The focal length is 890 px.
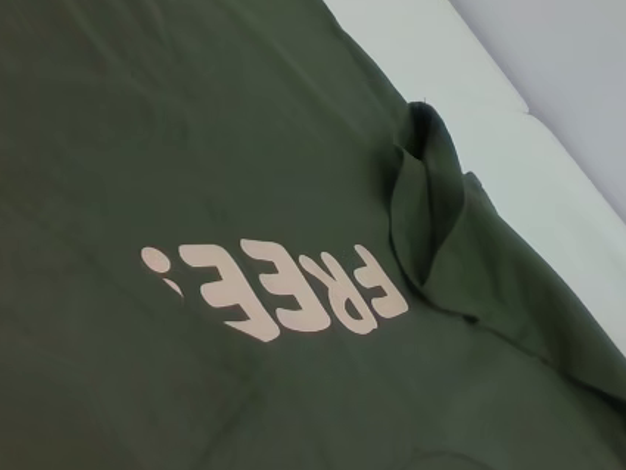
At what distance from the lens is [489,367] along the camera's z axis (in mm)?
487

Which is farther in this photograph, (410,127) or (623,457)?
(410,127)

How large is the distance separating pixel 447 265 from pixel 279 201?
12.9cm

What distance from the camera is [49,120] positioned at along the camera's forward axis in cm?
37.7

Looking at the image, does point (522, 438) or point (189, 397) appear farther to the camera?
point (522, 438)

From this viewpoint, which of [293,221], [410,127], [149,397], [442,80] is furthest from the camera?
[442,80]

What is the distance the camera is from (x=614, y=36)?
0.876 m

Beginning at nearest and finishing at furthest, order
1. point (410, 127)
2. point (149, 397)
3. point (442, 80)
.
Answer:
point (149, 397)
point (410, 127)
point (442, 80)

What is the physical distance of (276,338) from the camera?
37.9 centimetres

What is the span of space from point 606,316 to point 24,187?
0.470 m

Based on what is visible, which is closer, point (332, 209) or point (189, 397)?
point (189, 397)

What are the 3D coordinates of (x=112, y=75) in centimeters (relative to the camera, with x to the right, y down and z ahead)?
(-9.5, -7.6, 43.2)

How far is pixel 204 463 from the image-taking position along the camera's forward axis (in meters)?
0.304

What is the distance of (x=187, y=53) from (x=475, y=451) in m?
0.260

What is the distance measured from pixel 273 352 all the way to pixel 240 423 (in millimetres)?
46

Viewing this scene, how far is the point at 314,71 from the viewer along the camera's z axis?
602mm

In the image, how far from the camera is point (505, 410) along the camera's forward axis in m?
0.466

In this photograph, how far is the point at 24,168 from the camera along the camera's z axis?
0.346m

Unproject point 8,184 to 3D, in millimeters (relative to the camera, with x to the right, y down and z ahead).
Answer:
(-110, -18, 334)

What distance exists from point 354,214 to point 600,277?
0.999ft

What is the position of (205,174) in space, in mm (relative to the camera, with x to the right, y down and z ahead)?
(-51, -29, 430)

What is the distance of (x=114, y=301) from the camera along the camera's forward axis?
32.8 centimetres

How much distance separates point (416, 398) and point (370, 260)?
90 millimetres
